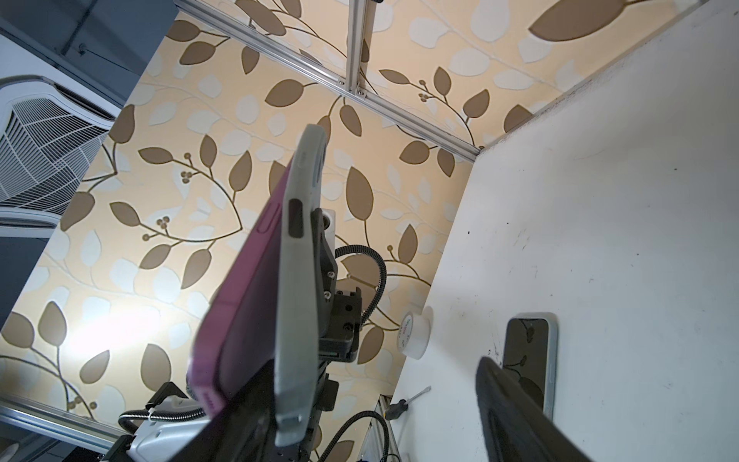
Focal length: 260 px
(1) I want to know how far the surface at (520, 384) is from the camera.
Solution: The camera's distance to the surface at (520, 384) comes out to 0.315 m.
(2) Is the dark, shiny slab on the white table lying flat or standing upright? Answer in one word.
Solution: Flat
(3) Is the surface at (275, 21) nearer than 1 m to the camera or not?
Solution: yes
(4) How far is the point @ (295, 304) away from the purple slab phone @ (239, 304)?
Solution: The direct distance between the point @ (295, 304) and the purple slab phone @ (239, 304) works out to 0.015 m.
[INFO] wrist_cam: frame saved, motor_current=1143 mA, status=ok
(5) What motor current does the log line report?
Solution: 1143 mA
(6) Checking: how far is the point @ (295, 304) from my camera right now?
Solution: In this image, the depth of the point @ (295, 304) is roughly 0.075 m.
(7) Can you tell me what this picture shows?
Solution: A tilted view of a white tabletop with a dark, shiny phone-like slab lying on it, beside robotic hardware and a pink-purple slab-shaped object, with leaf-patterned wallpaper behind.
